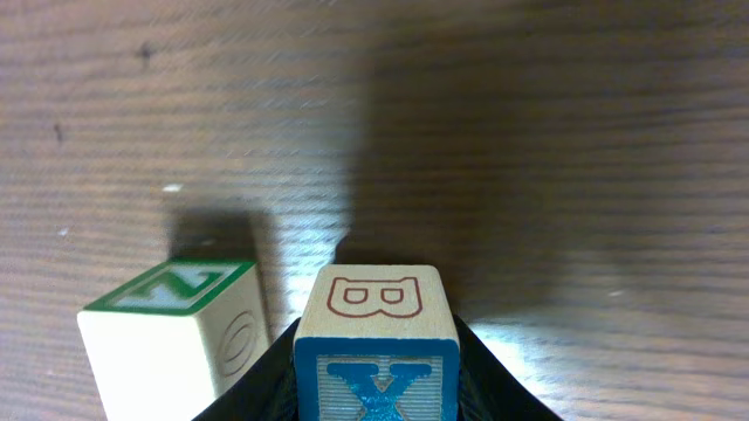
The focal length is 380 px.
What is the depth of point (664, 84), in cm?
7.6
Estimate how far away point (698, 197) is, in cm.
8.0
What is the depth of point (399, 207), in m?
0.094
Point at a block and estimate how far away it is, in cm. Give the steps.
Pixel: (376, 339)
Edge pixels: (294, 343), (458, 343)
Size in the image = 458 - 294 = 164 px
Real size ≈ 3.2 cm
Distance from the camera = focal length · real size / size in the image = 380 · 3.2 / 164 = 7.4 cm
